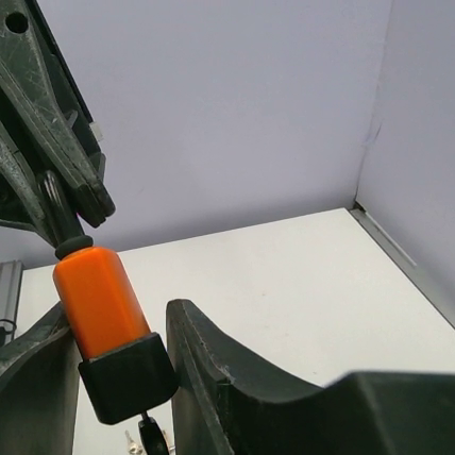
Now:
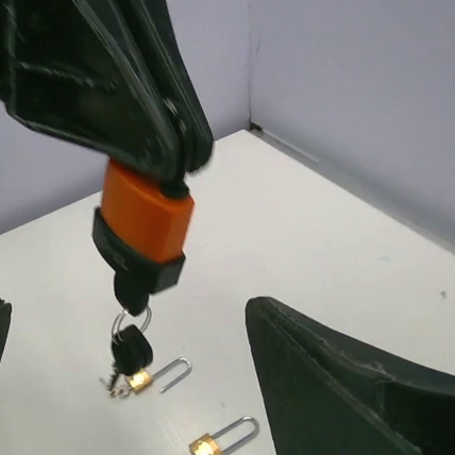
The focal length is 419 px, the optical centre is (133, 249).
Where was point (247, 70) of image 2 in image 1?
[361, 151]
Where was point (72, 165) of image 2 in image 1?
[161, 210]
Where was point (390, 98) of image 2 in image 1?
out of view
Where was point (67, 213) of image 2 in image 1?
[145, 254]
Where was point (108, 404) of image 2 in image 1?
out of view
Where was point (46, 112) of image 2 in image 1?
moved
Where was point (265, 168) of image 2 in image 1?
[352, 259]
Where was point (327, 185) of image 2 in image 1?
[415, 298]
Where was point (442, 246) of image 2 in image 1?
out of view
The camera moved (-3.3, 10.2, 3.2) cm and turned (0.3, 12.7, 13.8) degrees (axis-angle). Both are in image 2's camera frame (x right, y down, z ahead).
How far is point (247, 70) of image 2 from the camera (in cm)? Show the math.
Same point in image 1: (361, 151)
Lens distortion: small
Without the rotation = (361, 151) rotated by (-0.3, -12.7, -13.8) degrees = (226, 124)
Disparity in y = 124 - 70 = 54 px
Pixels from centre = 124 - 249 = -125 px
Depth = (focal length × move down - pixels from centre × move ahead) / disparity = (419 × 10.2 - (-125) × 3.2) / 54 = (4273.8 - (-400)) / 54 = 4673.8 / 54 = 86.6 cm
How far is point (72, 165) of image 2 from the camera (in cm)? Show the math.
Same point in image 1: (161, 210)
Lens distortion: small
Without the rotation = (161, 210) rotated by (-0.3, -12.7, -13.8) degrees = (58, 217)
Disparity in y = 217 - 165 = 52 px
Pixels from centre = 217 - 249 = -32 px
Depth = (focal length × move down - pixels from centre × move ahead) / disparity = (419 × 10.2 - (-32) × 3.2) / 52 = (4273.8 - (-102.4)) / 52 = 4376.2 / 52 = 84.2 cm
